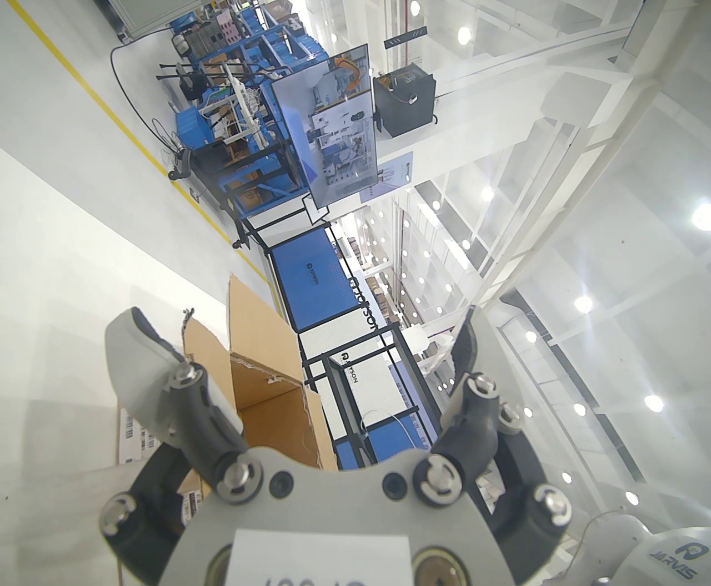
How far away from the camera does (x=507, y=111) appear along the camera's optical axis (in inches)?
144.10

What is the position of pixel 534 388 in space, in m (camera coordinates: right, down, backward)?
(6.457, 3.003, -8.573)

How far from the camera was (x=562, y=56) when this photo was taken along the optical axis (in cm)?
356.1

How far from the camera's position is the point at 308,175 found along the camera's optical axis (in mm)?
2770

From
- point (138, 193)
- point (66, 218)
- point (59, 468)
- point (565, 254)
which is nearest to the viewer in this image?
point (59, 468)

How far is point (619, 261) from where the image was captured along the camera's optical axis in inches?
234.60

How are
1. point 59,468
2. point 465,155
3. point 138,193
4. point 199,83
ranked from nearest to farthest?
point 59,468, point 138,193, point 199,83, point 465,155

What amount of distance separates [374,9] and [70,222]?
28.346 feet

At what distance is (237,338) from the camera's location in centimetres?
36.0

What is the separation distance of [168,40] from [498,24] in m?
7.441

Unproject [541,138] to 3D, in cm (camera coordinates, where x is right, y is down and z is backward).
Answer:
(465.5, -367.8, -581.5)

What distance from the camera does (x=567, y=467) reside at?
25.707 ft

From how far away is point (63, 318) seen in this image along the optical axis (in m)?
0.294

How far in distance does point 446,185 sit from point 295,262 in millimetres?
5546

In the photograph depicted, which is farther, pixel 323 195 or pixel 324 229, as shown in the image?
pixel 324 229

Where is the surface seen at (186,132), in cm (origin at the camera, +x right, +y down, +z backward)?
(-158.0, -170.5, -265.0)

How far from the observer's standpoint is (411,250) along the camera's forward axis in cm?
825.0

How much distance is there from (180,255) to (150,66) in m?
2.504

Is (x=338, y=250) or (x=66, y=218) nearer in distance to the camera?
(x=66, y=218)

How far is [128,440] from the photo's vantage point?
0.992ft

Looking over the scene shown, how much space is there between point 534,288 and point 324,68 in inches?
354.65

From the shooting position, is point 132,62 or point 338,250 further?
point 338,250

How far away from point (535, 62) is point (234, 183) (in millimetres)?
4684
